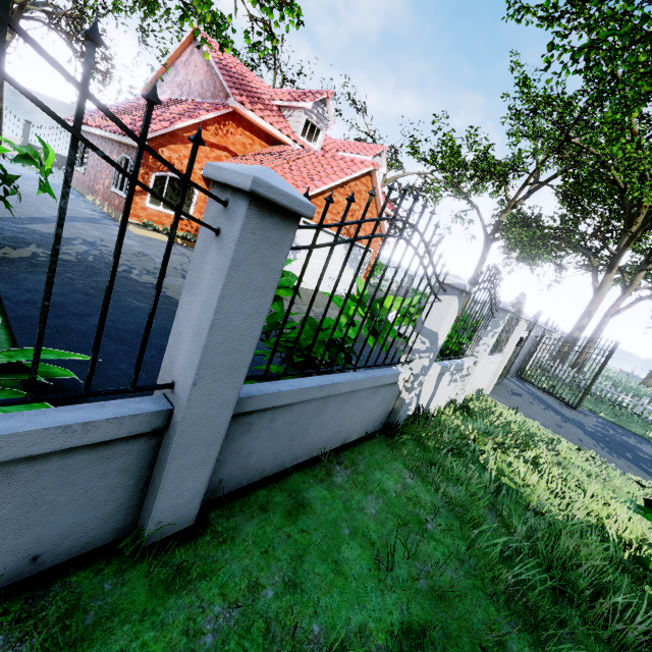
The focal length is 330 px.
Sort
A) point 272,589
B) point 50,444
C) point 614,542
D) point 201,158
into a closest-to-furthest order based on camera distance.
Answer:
point 50,444 < point 272,589 < point 614,542 < point 201,158

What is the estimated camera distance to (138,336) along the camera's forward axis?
5.09m

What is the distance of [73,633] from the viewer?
154 centimetres

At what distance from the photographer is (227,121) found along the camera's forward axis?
1434 centimetres

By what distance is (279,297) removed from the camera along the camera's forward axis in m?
4.63

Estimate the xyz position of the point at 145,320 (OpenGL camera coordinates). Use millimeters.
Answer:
(-3179, 98, -5730)

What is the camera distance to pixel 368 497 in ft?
10.5

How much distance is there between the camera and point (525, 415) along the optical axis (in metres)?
9.38

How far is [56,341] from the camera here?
4160mm

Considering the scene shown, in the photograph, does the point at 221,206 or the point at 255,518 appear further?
the point at 255,518

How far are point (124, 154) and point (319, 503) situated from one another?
638 inches

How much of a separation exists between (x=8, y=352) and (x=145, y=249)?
367 inches

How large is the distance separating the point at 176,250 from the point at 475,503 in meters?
12.9

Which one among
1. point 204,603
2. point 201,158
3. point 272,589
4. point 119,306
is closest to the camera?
point 204,603

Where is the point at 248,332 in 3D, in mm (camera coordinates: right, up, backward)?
(-444, -38, -1855)

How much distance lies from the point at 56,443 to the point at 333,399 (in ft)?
7.17

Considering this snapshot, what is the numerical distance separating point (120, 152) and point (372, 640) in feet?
58.3

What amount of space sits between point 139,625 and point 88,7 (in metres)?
21.7

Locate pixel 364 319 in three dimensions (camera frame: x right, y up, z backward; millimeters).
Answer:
(357, 62, -3045)

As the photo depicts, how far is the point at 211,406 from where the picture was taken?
190 centimetres

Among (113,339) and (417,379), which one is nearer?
(417,379)

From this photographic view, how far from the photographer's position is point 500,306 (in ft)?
22.1

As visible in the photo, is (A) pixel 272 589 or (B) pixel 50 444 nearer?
(B) pixel 50 444
